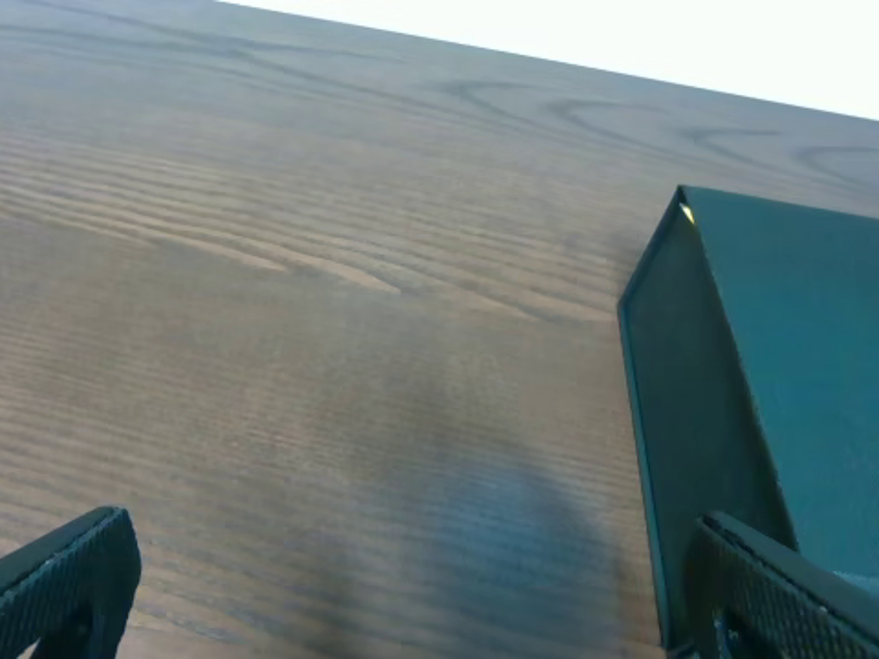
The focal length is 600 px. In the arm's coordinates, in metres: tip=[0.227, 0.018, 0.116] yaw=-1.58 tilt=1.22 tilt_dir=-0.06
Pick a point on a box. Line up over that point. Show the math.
Box: pixel (806, 310)
Where the gripper would land: below the image
Offset right in the image: about 0.155 m
Offset up in the image: about 0.114 m
Image right, in the arm's axes = (cos(yaw), sin(yaw)) = (cos(-1.58), sin(-1.58)) = (-0.009, -1.000)
Image up, in the arm's axes = (-sin(yaw), cos(yaw)) = (1.000, -0.009)
Move = offset right * image right + offset up * image up = 0.155 * (-0.009, -1.000) + 0.114 * (1.000, -0.009) = (0.113, -0.156) m
New position = tip + move = (0.227, 0.018) + (0.113, -0.156) = (0.340, -0.138) m
Length of the move = sqrt(0.113^2 + (-0.156)^2) = 0.193 m
Lined up before moving (within 0.02 m)? 0.193 >= 0.02, so no
